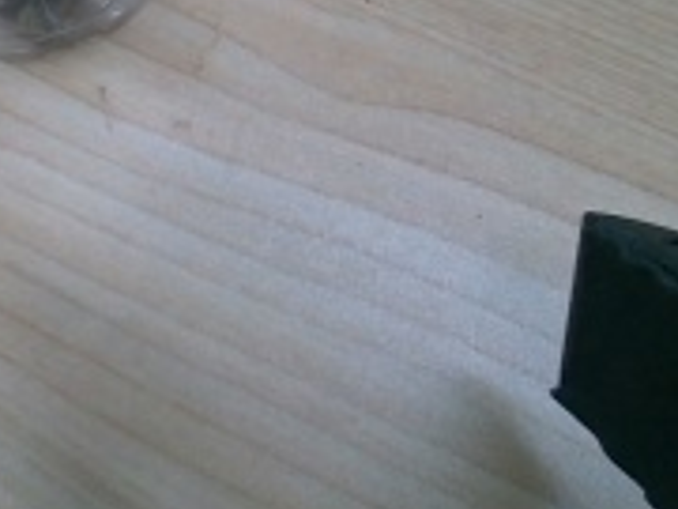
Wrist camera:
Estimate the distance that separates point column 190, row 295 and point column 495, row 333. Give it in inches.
1.8
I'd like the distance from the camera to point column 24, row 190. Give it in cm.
12.9
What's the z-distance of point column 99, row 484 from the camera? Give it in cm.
11.1
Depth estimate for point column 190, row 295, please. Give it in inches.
4.9
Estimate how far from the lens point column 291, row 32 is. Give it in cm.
14.8
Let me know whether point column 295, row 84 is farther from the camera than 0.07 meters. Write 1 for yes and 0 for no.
1
